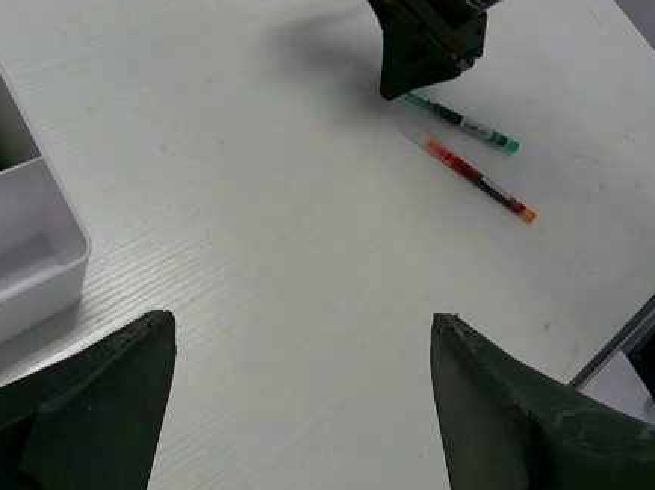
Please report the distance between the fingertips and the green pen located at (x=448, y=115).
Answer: Approximately 40.5 centimeters.
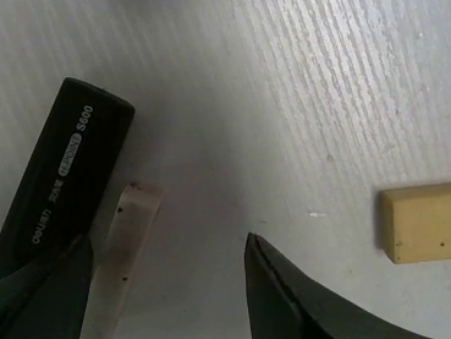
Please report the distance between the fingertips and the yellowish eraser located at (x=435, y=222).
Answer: Approximately 8.4 centimeters.
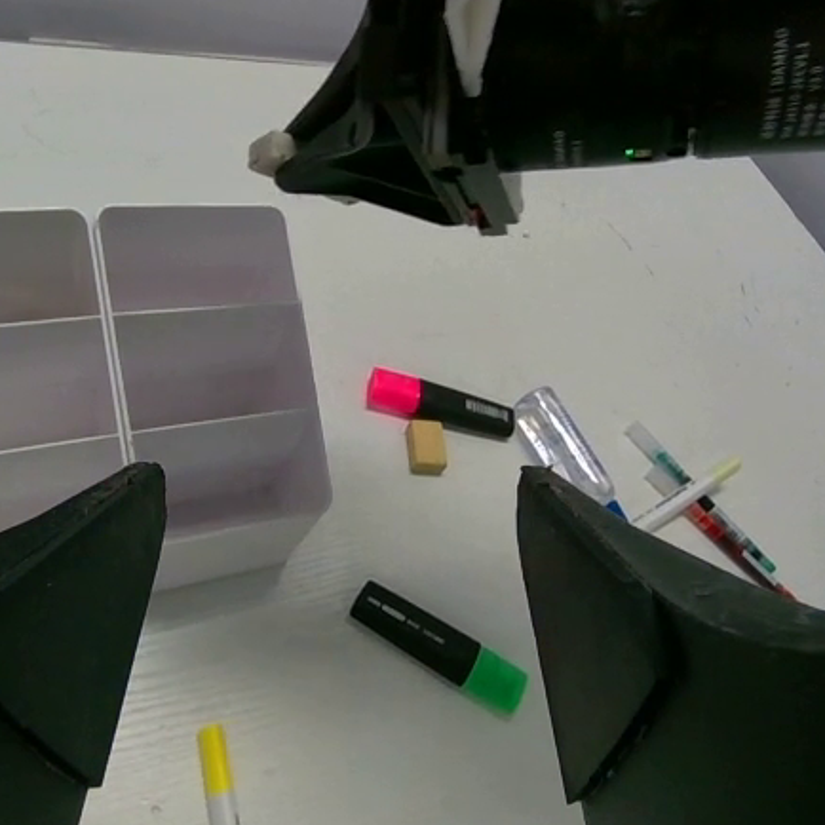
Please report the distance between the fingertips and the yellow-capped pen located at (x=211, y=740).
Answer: Approximately 26.7 centimeters.
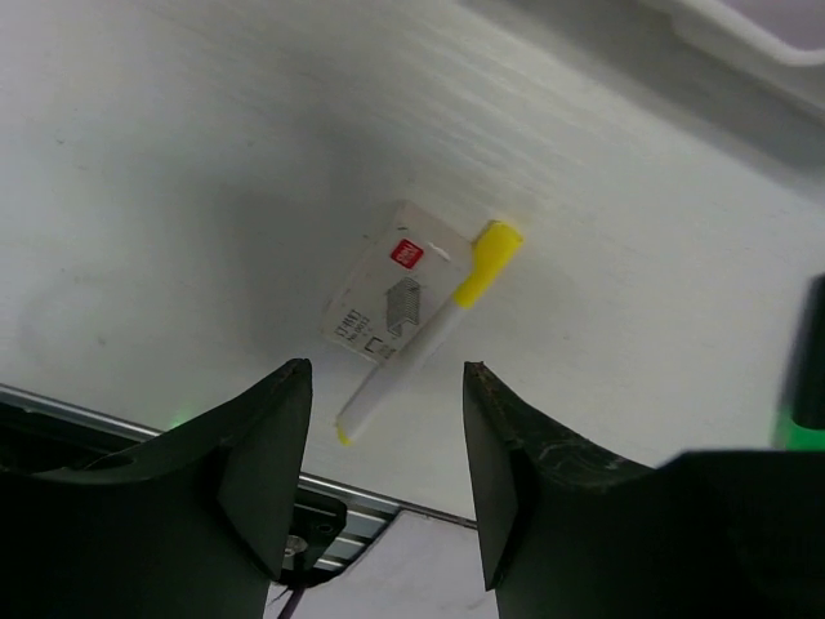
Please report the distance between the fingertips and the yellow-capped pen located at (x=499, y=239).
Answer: Approximately 6.1 centimeters.
